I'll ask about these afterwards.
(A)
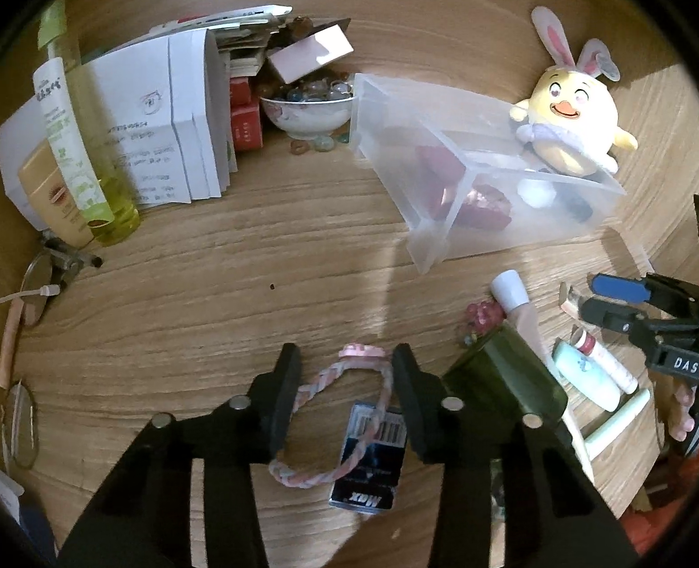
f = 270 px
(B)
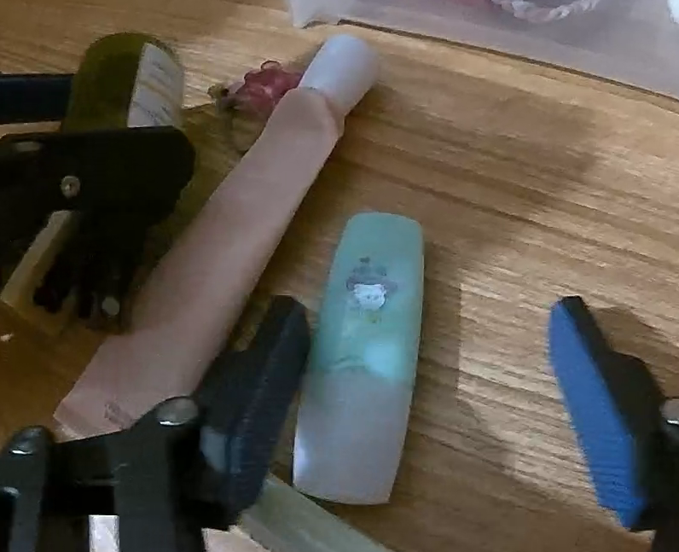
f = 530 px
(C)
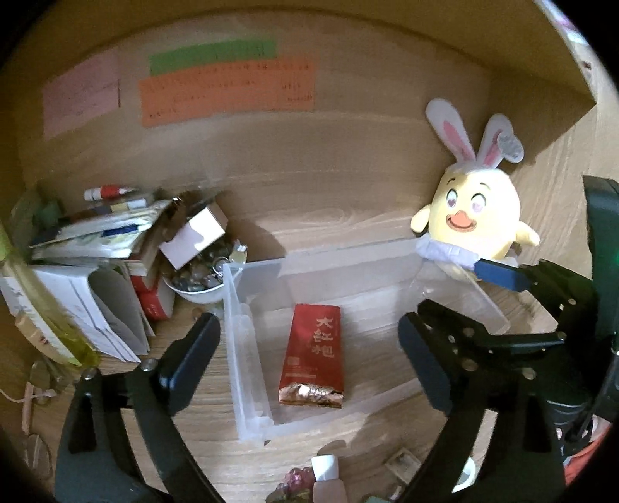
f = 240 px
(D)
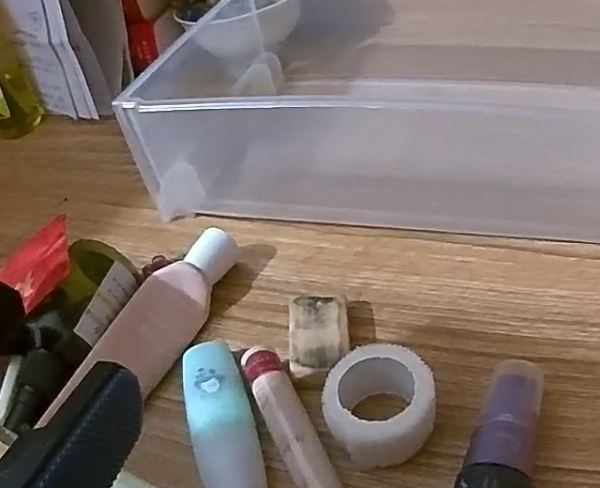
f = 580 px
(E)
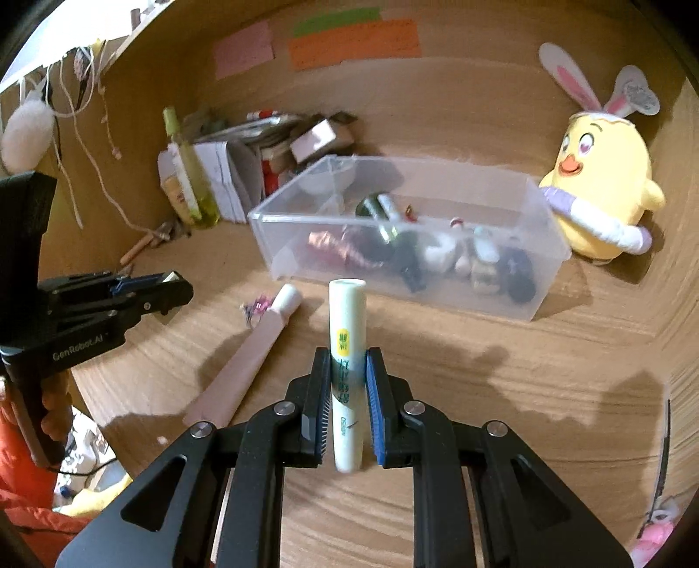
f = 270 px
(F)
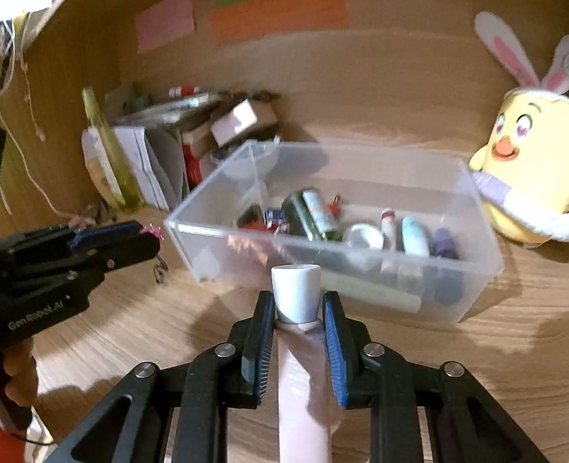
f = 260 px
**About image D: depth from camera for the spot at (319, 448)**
0.19 metres

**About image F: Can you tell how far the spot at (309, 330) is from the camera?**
0.11 metres

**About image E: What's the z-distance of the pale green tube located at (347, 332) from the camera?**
0.11 metres

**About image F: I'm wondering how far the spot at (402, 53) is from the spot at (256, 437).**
0.42 metres

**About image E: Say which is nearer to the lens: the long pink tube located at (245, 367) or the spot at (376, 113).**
the long pink tube located at (245, 367)

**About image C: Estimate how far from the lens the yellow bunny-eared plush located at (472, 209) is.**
0.26 metres

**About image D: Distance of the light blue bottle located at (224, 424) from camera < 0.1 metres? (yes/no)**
no

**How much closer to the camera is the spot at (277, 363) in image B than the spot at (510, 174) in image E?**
0.14 metres

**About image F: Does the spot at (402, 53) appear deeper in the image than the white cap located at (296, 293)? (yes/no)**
yes

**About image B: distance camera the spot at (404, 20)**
0.18 metres

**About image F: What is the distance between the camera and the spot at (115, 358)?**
0.19 metres

